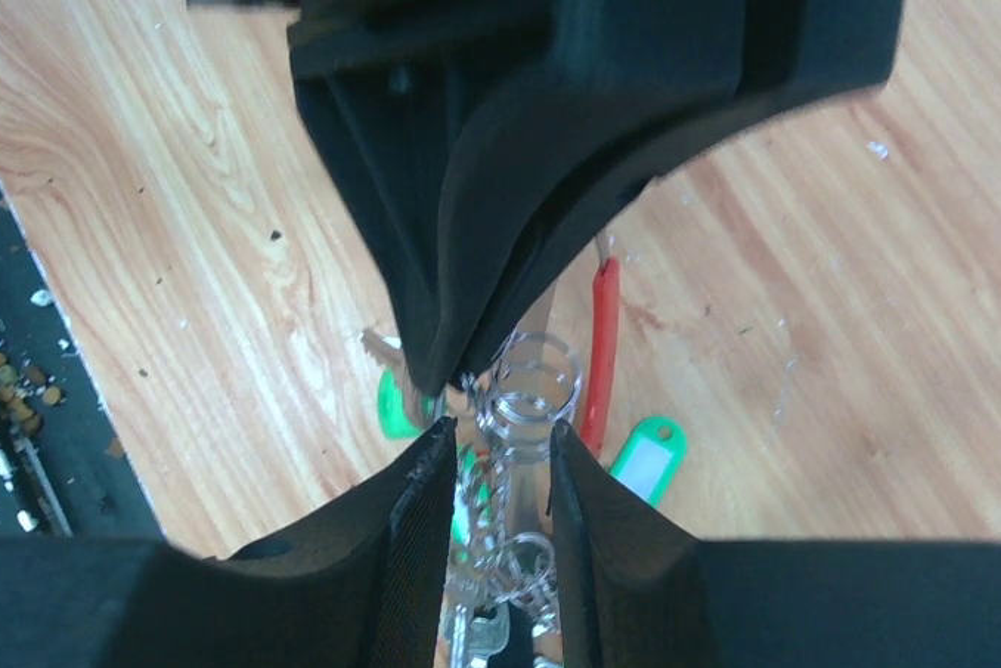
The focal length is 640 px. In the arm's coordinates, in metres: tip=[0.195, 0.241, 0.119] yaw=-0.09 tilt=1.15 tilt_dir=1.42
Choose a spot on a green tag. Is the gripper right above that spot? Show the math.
Green tag: pixel (651, 454)
Spot straight below the gripper: (497, 441)
Error right in the picture: about 0.071 m
Error up in the picture: about 0.008 m (as if seen from straight overhead; perspective puts the point's pixel below the landing spot)
Picture right, in the arm's axes = (cos(yaw), sin(yaw)) = (cos(-0.09), sin(-0.09)) = (0.996, -0.090)
Picture up, in the arm's axes = (-sin(yaw), cos(yaw)) = (0.090, 0.996)
Move = error right * picture right + error up * picture up = 0.071 * (0.996, -0.090) + 0.008 * (0.090, 0.996) = (0.071, 0.002) m
Goal = tip + move = (0.195, 0.241) + (0.071, 0.002) = (0.266, 0.243) m
Distance to move = sqrt(0.071^2 + 0.002^2) = 0.071 m
Lined up (within 0.02 m)? 0.071 >= 0.02, so no
